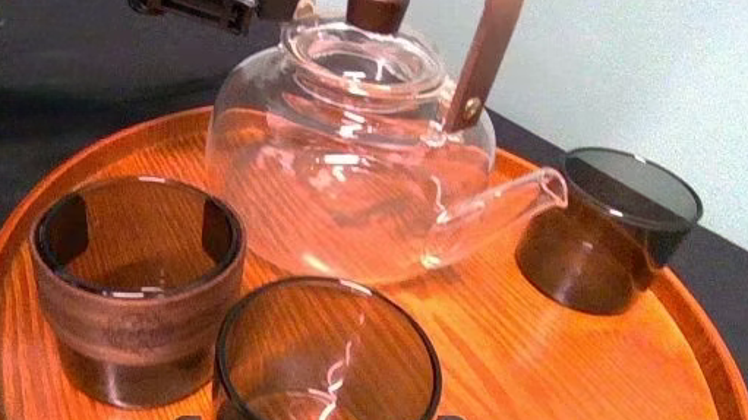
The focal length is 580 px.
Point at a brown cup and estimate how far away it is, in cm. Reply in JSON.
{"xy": [138, 258], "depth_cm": 23.8}
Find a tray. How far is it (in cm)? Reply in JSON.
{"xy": [628, 411], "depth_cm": 24.2}
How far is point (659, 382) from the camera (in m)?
0.257
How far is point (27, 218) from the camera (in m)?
0.271
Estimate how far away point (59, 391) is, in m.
0.209
